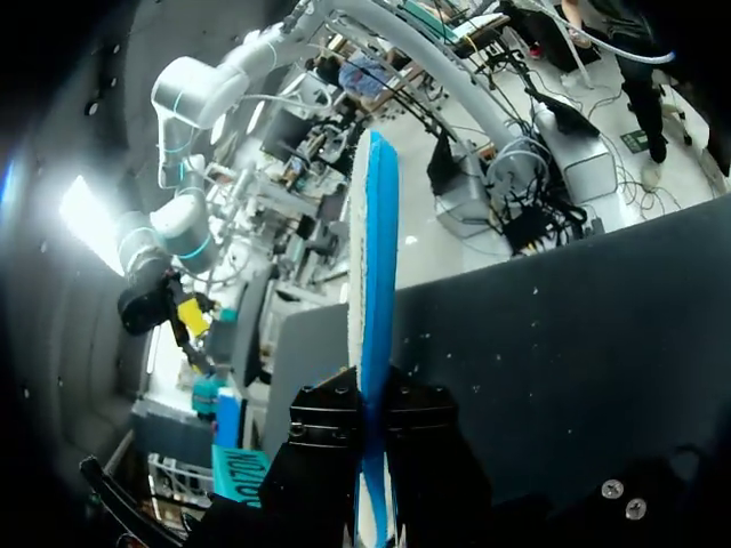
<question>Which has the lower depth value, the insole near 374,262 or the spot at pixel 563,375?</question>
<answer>insole near 374,262</answer>
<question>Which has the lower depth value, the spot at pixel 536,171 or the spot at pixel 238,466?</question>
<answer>spot at pixel 238,466</answer>
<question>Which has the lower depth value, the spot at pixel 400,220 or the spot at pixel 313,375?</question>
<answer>spot at pixel 313,375</answer>
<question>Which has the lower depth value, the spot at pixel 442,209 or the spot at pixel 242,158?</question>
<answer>spot at pixel 442,209</answer>
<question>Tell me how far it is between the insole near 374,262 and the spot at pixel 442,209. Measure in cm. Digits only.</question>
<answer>96.5</answer>
